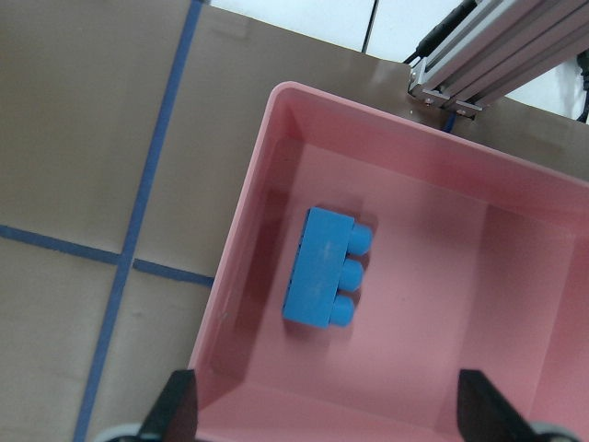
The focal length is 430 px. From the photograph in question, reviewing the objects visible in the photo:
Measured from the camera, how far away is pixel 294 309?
0.343 m

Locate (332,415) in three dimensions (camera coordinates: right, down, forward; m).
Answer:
(0.030, 0.163, 0.360)

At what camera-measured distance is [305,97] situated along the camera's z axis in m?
0.289

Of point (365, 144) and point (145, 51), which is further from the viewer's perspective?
point (145, 51)

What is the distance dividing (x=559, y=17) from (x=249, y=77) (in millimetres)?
237

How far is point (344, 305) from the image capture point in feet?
1.154

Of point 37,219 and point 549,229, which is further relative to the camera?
point 549,229

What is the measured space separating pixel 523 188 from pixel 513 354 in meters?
0.162

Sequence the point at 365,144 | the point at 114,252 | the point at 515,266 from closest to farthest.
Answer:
the point at 365,144
the point at 114,252
the point at 515,266

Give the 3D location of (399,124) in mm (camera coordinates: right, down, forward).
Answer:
(70, -67, 290)

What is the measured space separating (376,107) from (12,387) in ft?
1.301

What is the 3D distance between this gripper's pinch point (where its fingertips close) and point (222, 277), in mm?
130

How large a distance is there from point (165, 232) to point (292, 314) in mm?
131

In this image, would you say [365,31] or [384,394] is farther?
[365,31]

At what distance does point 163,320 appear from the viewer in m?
0.368

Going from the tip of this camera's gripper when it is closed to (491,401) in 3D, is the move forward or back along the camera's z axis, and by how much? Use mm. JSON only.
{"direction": "back", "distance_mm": 39}

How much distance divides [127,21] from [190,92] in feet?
0.266

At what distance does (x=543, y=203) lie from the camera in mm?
359

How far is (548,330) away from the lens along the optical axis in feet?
1.321

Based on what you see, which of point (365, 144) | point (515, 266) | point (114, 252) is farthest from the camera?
point (515, 266)

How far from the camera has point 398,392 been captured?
0.386 m

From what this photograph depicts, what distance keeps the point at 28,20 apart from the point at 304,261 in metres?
0.311

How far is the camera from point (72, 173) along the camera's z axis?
1.190ft

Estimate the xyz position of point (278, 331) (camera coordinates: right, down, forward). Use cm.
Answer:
(-1.6, 9.5, 37.5)

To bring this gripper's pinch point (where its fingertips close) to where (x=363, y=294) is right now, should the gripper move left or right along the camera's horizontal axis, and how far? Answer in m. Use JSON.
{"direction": "right", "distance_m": 0.047}

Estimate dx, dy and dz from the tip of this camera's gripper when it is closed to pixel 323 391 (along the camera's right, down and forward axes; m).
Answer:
(0.011, 0.092, 0.219)

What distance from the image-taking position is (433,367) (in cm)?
38.9
